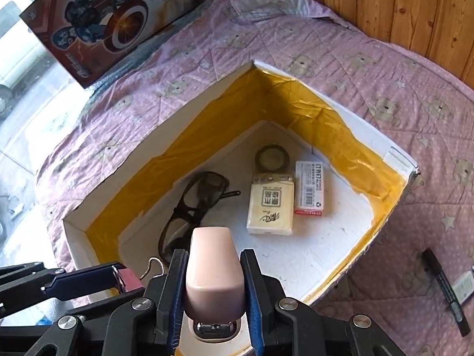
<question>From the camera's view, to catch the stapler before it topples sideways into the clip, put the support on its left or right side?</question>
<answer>Left.</answer>
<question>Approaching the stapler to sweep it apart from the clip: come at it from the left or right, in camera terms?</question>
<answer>Left.</answer>
